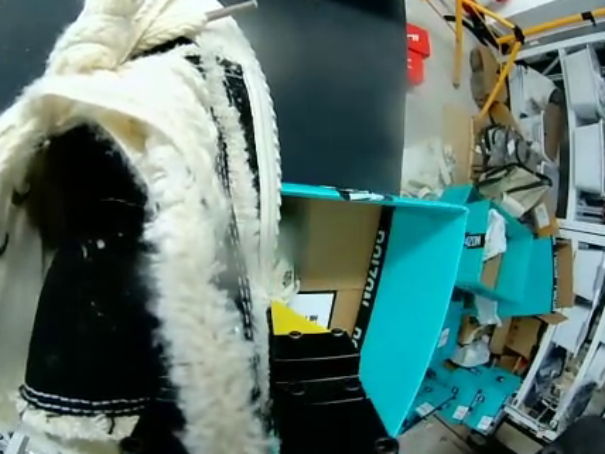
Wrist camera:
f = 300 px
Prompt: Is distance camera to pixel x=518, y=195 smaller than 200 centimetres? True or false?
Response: true

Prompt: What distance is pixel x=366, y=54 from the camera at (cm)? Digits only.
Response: 40.0

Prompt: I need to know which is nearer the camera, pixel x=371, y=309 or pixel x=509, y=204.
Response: pixel x=371, y=309

